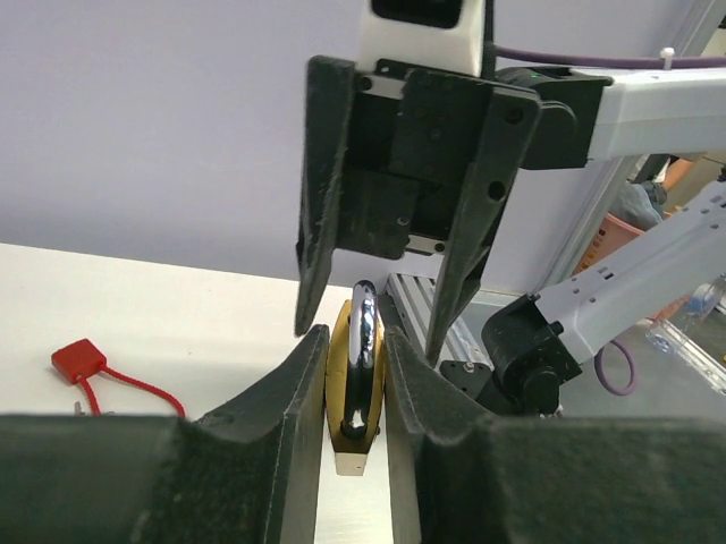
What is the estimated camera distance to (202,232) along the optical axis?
63.8cm

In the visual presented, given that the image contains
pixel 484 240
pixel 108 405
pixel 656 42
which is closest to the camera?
pixel 484 240

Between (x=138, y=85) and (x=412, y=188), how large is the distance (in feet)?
1.52

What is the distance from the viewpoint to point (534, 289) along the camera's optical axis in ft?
2.69

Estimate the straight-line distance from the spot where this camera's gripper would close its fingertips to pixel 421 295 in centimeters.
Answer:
55.9

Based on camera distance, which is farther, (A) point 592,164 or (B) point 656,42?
(A) point 592,164

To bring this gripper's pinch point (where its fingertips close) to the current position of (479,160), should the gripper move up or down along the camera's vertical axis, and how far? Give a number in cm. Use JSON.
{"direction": "up", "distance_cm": 6.9}

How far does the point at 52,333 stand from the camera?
1.435 feet

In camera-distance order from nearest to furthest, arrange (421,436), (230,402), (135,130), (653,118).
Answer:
(421,436) < (230,402) < (653,118) < (135,130)

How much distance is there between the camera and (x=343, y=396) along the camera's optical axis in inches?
4.06

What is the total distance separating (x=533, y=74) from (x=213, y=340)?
1.315ft

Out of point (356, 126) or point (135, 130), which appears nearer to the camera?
point (356, 126)

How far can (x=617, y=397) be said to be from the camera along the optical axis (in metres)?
0.61

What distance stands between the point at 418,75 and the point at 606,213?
663mm

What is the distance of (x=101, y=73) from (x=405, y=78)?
0.48 m

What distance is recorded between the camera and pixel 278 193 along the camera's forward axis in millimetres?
631

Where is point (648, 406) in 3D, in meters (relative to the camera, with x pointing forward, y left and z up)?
(0.610, -0.396, -0.180)

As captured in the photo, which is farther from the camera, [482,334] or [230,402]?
[482,334]

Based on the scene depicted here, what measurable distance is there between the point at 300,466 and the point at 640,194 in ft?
2.73

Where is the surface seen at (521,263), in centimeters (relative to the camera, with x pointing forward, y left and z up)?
(78.3, -27.8, 2.6)

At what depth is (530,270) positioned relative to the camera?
2.616 ft

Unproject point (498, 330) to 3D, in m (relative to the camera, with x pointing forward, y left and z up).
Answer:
(0.437, -0.132, -0.052)

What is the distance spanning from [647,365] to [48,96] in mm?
919

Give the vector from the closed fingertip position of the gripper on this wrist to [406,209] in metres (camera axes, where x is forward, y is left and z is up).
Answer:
(0.080, -0.025, 0.054)

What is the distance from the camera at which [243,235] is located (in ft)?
2.14

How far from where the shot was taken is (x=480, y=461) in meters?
0.04

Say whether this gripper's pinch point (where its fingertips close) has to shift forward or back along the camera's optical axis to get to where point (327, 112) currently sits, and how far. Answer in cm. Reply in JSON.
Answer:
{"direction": "forward", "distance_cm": 4.3}
